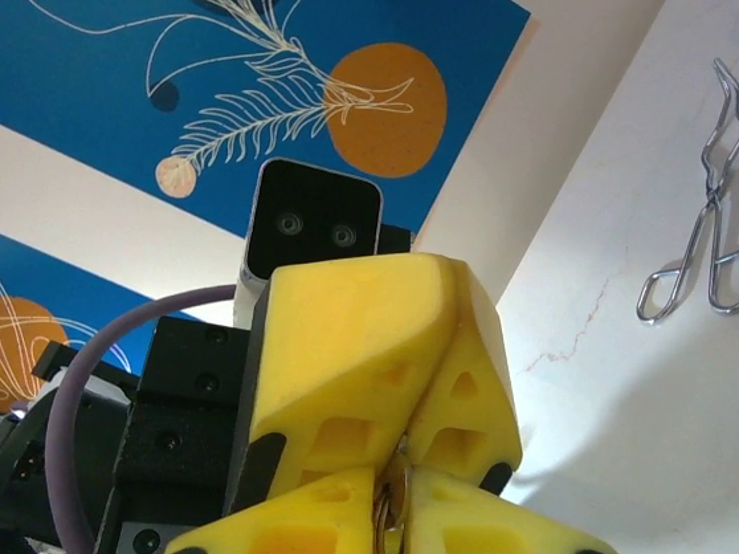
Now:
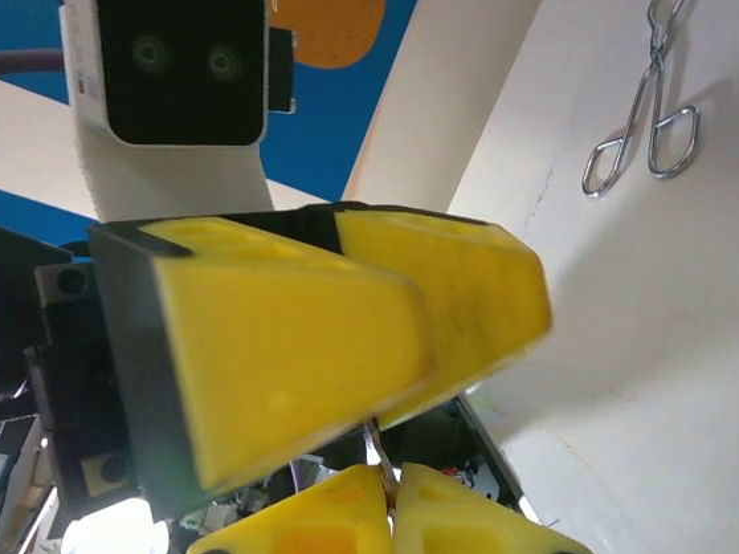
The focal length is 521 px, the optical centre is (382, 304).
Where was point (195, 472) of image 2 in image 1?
moved
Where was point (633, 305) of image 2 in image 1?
[697, 440]
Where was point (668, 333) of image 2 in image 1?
[738, 475]
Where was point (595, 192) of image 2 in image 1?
[651, 319]
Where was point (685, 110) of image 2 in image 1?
out of view
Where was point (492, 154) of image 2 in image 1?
[539, 268]
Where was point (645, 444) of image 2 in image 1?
out of view
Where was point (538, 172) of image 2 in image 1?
[589, 292]
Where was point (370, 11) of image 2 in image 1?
[430, 129]
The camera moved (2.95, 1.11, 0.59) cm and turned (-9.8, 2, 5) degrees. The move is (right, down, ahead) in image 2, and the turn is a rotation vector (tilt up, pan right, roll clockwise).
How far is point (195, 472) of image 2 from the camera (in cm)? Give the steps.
Same point in image 1: it moved, so can't triangulate
Depth ≈ 7.2 cm
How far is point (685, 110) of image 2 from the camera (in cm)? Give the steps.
Same point in image 1: out of view, so can't triangulate
Depth ≈ 34.1 cm
